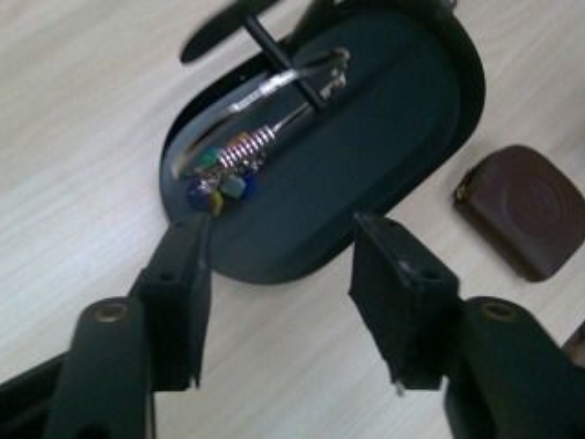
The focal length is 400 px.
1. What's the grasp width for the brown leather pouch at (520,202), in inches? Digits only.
4.2
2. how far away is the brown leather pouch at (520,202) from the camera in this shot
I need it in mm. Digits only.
325
